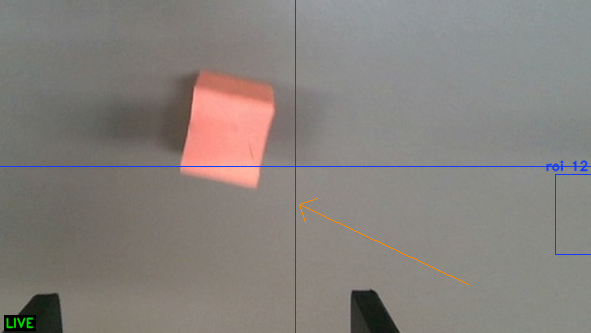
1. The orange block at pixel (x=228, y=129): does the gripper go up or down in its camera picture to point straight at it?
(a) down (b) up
(b)
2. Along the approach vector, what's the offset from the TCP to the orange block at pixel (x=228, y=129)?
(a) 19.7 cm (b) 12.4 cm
(a)
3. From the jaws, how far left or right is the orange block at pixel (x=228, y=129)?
0.4 cm to the right
